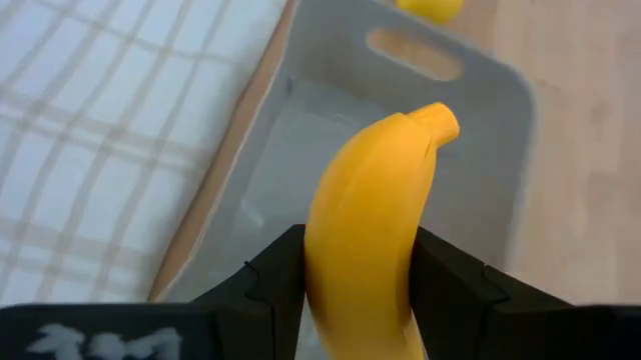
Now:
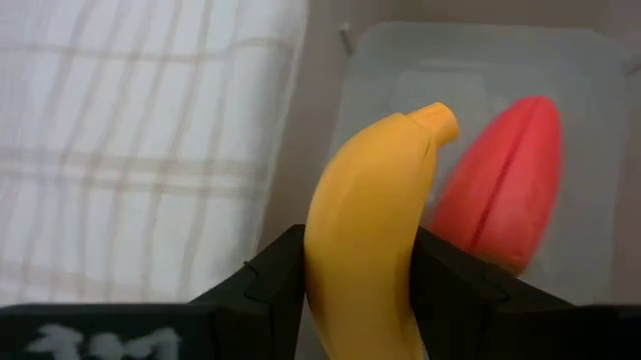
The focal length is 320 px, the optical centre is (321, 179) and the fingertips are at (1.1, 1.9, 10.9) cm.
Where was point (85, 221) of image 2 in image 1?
[8, 160]
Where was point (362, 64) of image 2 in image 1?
[295, 105]
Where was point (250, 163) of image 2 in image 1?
[199, 150]
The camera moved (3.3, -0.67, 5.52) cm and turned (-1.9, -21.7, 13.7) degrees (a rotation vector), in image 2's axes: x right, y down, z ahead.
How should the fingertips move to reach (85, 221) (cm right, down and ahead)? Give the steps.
Match in image 1: (8, 160)
Lens distortion: small
Without the rotation = (8, 160) rotated by (1.9, 21.7, -13.7) degrees = (189, 200)
Shift in x = 189 - 85 = 104 px
Pixels from centre = 189 - 321 = -132 px
Depth = (focal length * move right - pixels from centre * move ahead) / shift = (320 * 3.3 - (-132) * 5.52) / 104 = (1056 - (-728.64)) / 104 = 1784.64 / 104 = 17.2 cm
Right of the camera ~ -12.9 cm
Down from the camera ~ 2.3 cm
From the fingertips = (right, down, depth) - fingertips = (-12.9, 2.3, 17.2) - (1.1, 1.9, 10.9) = (-14.0, 0.4, 6.3) cm
Between the fingers? no
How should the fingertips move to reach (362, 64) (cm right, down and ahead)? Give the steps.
Match in image 1: (295, 105)
Lens distortion: small
Without the rotation = (295, 105) rotated by (1.9, 21.7, -13.7) degrees = (399, 85)
Shift in x = 399 - 362 = 37 px
Pixels from centre = 399 - 321 = 78 px
Depth = (focal length * move right - pixels from centre * move ahead) / shift = (320 * 3.3 - 78 * 5.52) / 37 = (1056 - 430.56) / 37 = 625.44 / 37 = 16.9 cm
Right of the camera = (x - centre x) * depth / focal length = (362 - 321) * 16.9 / 320 = 2.2 cm
Down from the camera = (y - centre y) * depth / focal length = (64 - 179) * 16.9 / 320 = -6.1 cm
From the fingertips = (right, down, depth) - fingertips = (2.2, -6.1, 16.9) - (1.1, 1.9, 10.9) = (1.1, -8.0, 6.0) cm
Between the fingers? no
